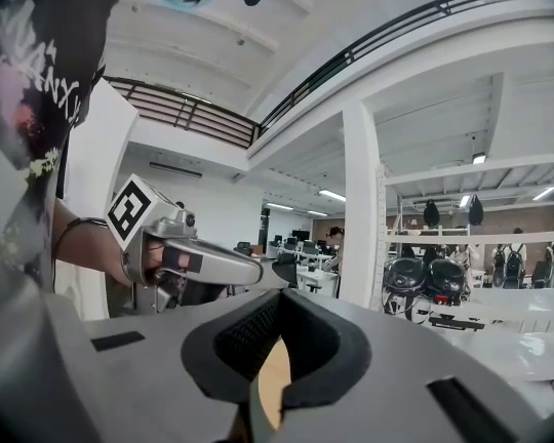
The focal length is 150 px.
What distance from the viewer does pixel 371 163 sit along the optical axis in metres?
1.06

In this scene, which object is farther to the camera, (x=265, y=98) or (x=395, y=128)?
(x=265, y=98)

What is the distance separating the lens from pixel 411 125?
1.39 meters

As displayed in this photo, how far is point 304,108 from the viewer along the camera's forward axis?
1626mm

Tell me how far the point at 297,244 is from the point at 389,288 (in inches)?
182.16

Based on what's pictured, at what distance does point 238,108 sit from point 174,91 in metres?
2.99

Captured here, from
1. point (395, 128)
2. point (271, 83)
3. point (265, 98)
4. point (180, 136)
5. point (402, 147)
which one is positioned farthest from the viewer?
point (265, 98)

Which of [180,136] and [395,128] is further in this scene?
[180,136]

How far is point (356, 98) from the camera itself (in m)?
1.12

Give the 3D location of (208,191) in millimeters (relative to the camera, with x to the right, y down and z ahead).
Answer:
(-1823, -805, 3912)

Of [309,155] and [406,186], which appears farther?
[309,155]

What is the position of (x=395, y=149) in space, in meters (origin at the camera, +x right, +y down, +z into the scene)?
(1.869, -1.141, 1.952)

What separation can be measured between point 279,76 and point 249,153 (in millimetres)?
2120

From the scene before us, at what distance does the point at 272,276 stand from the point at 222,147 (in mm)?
2716

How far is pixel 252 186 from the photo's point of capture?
15.129 ft

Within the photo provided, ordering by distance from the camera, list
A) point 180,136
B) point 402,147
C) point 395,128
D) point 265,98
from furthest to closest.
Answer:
point 265,98 > point 180,136 > point 402,147 > point 395,128

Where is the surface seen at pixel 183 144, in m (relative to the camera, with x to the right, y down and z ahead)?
(-1.810, -1.484, 2.540)

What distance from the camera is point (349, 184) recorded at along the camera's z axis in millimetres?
1174

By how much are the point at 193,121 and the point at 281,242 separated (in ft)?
14.75

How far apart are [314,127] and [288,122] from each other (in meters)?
0.50

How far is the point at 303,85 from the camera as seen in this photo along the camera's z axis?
83.59 inches

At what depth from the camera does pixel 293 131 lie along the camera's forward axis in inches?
75.33

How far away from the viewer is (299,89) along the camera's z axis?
221.5 cm
